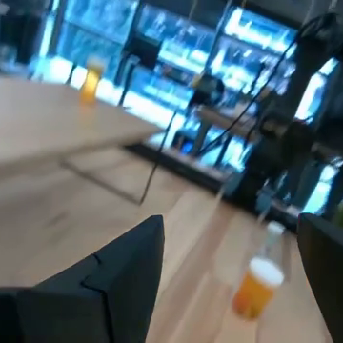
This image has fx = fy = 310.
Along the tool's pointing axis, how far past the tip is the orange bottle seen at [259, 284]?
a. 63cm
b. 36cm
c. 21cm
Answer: c. 21cm
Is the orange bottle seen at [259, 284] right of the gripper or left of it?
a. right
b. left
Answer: a. right
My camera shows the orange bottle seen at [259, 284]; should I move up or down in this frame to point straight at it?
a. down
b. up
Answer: a. down
